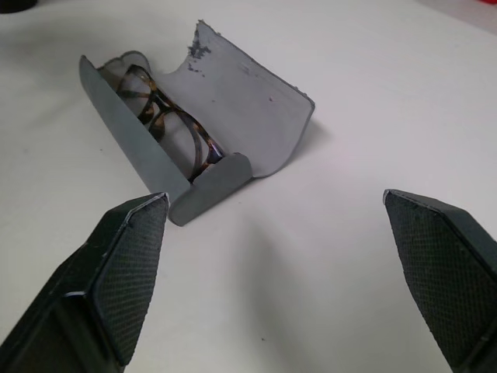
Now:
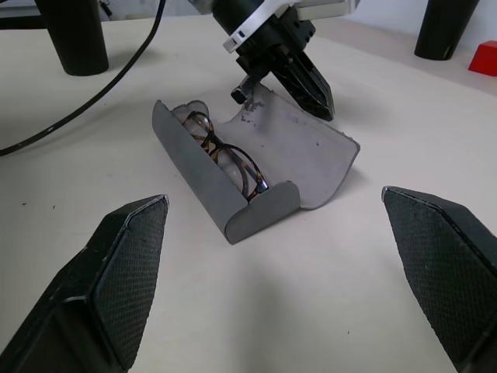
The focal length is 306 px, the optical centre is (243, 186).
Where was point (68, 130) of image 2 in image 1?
out of view
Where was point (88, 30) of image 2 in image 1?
out of view
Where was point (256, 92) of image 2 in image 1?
[201, 33]
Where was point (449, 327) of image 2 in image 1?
on the gripper
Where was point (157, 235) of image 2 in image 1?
on the gripper
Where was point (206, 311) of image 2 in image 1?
hidden
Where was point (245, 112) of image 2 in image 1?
[192, 59]
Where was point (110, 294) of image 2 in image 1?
on the gripper
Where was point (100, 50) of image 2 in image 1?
out of view
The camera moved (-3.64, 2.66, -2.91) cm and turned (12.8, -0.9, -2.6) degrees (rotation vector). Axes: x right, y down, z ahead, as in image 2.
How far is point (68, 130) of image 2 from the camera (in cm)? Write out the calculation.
Match in image 1: out of view, so can't triangulate
Estimated depth ≈ 30.4 cm
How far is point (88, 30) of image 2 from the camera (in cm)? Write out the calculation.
Match in image 1: out of view, so can't triangulate
Estimated depth ≈ 39.9 cm
